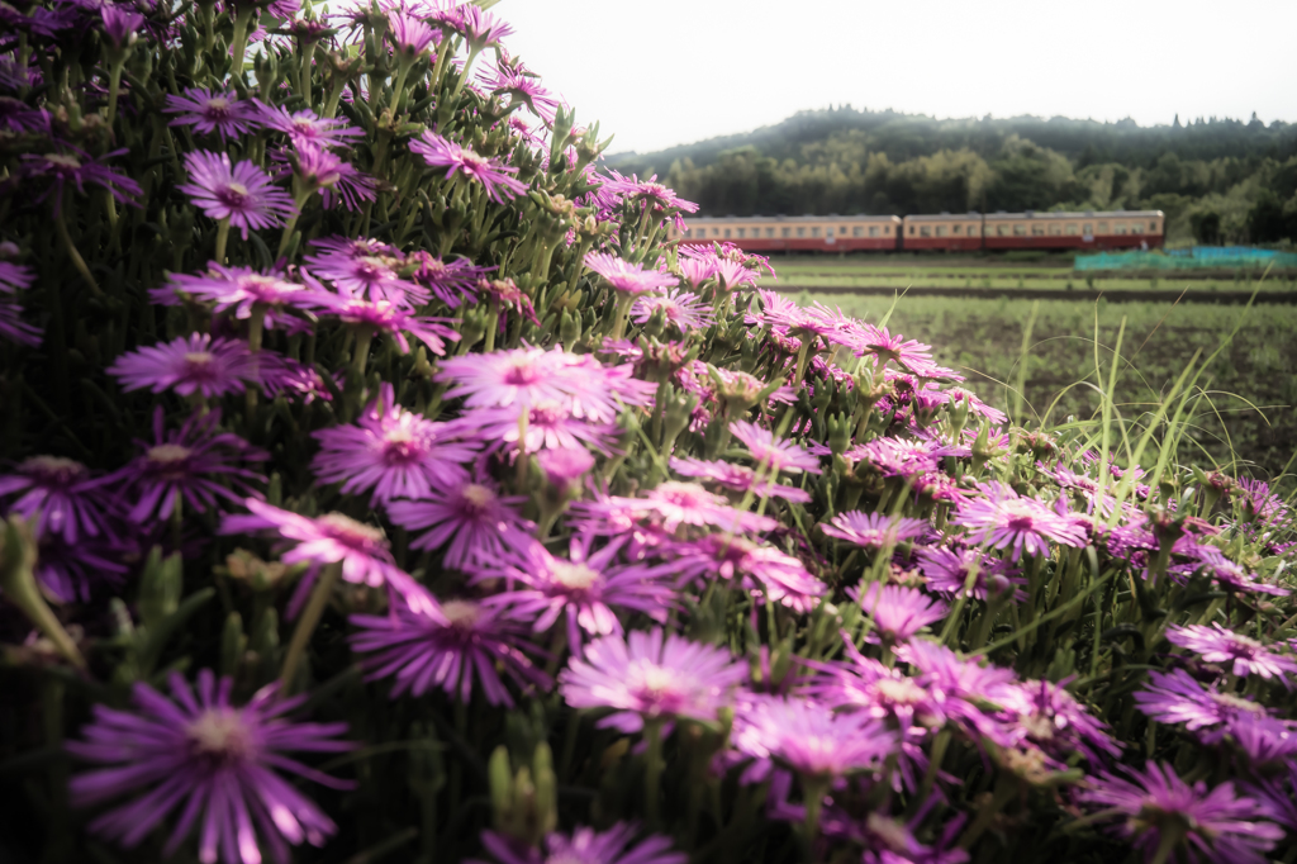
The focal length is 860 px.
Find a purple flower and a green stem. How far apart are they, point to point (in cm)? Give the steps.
Purple flower: at (545, 381), depth: about 22.8 cm
Green stem: at (308, 626), depth: about 17.5 cm
Offset across the image: about 6.7 cm
Depth offset = 22.8 - 17.5 = 5.3 cm
Straight-line distance = sqrt(offset across the image^2 + depth offset^2) = sqrt(6.7^2 + 5.3^2) = 8.5 cm
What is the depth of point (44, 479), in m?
0.20
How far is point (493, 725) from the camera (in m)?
0.21
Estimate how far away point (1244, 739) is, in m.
0.22
